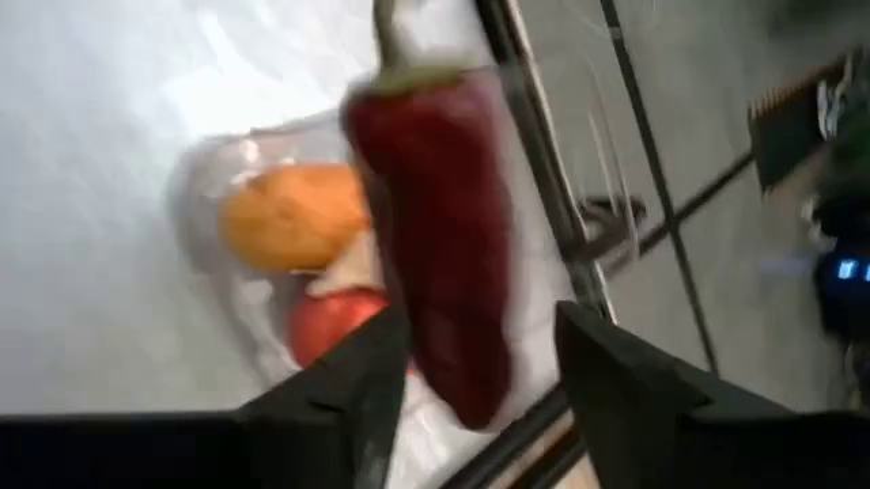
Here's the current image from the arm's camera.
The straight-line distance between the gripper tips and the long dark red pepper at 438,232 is 1.0 inches.
